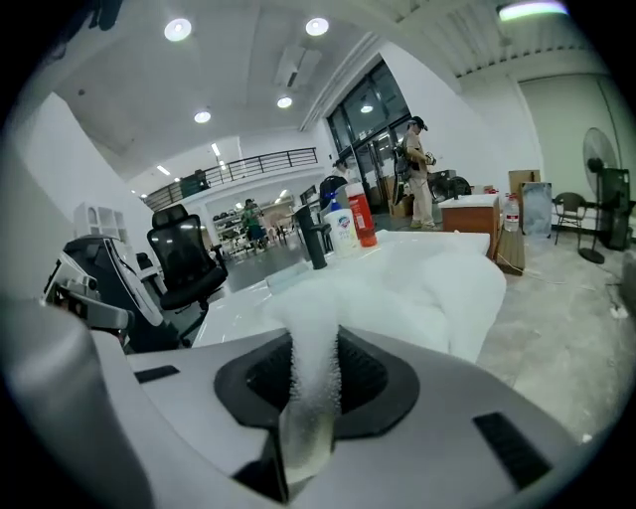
Q: What depth does the camera see point x=225, y=317 at? Tell me briefly.
A: Roughly 0.31 m from the viewpoint.
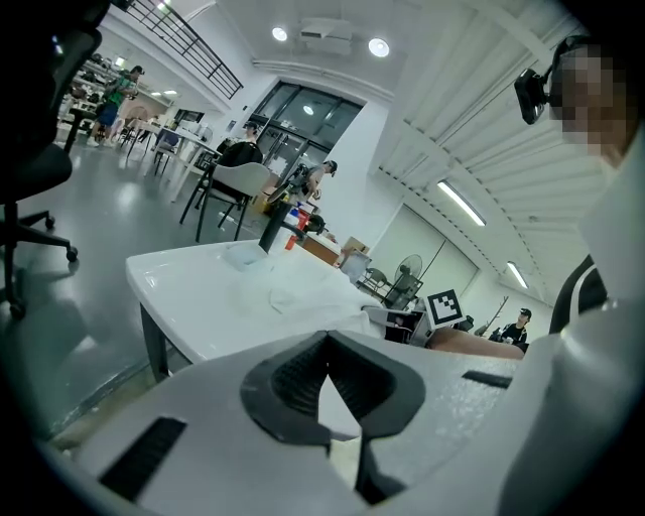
Q: What depth does the camera see point x=373, y=202 at? Tell me briefly.
A: Roughly 3.90 m from the viewpoint.
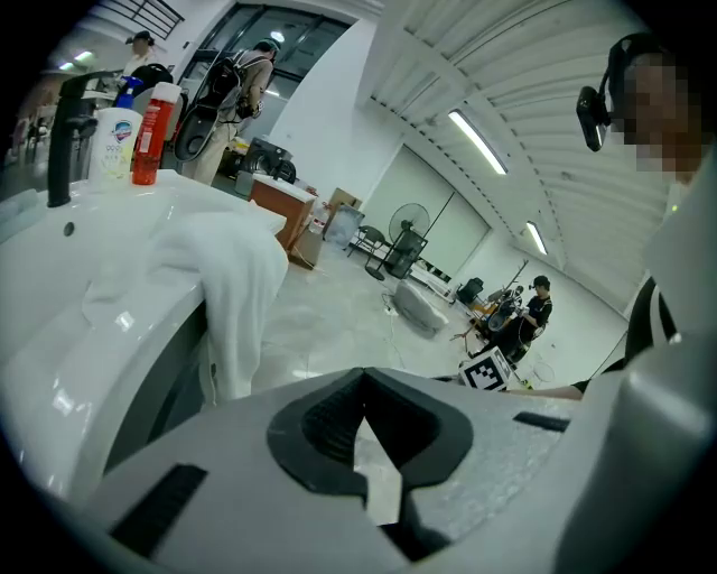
Q: What depth does the camera see point x=465, y=144 at? Tell me briefly.
A: Roughly 2.24 m from the viewpoint.
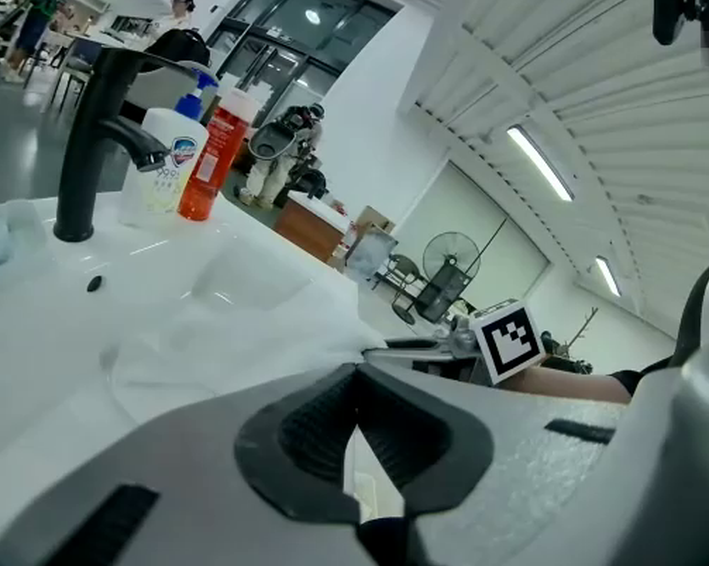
Q: What depth does the camera see point x=370, y=193 at? Tell me briefly.
A: Roughly 3.53 m from the viewpoint.
